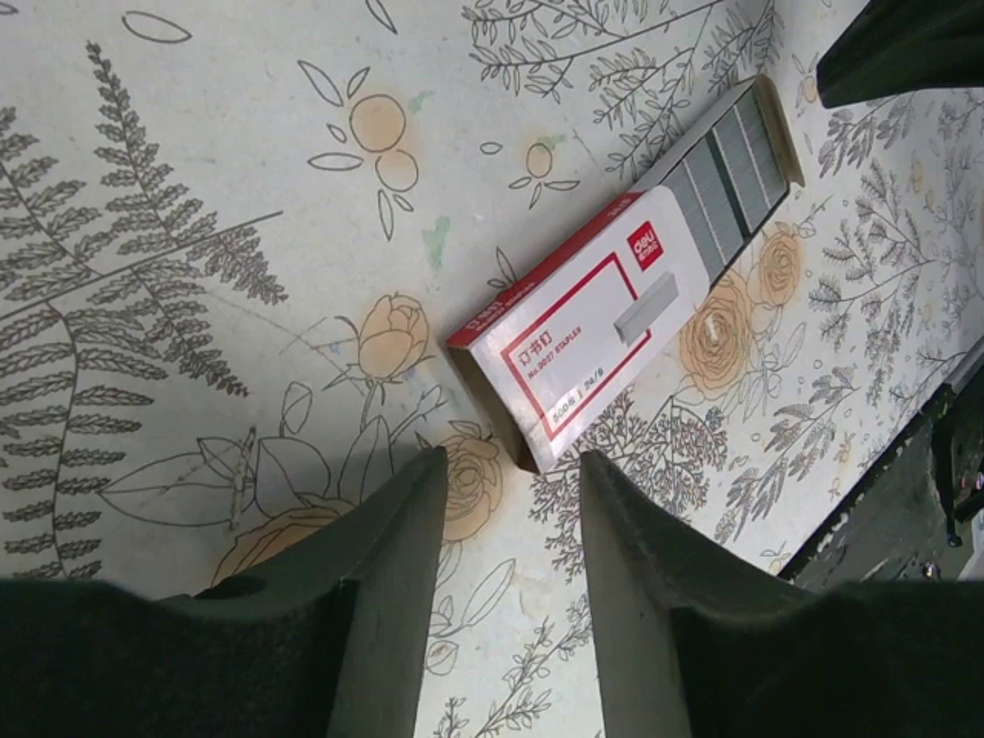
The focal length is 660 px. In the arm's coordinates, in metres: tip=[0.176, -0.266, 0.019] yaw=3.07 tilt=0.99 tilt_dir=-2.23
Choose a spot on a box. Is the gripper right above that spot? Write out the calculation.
Box: pixel (558, 345)
Going straight down, the gripper lands at: (479, 449)
Error right in the picture ≈ 0.013 m
Error up in the picture ≈ 0.025 m
Picture right, in the arm's axes = (cos(yaw), sin(yaw)) = (cos(3.07), sin(3.07)) = (-0.997, 0.072)
Picture up, in the arm's axes = (-sin(yaw), cos(yaw)) = (-0.072, -0.997)
Move = error right * picture right + error up * picture up = 0.013 * (-0.997, 0.072) + 0.025 * (-0.072, -0.997) = (-0.015, -0.024) m
New position = tip + move = (0.176, -0.266) + (-0.015, -0.024) = (0.161, -0.290) m
Distance to move = sqrt((-0.015)^2 + (-0.024)^2) = 0.028 m
Lined up (within 0.02 m)? 0.028 >= 0.02, so no
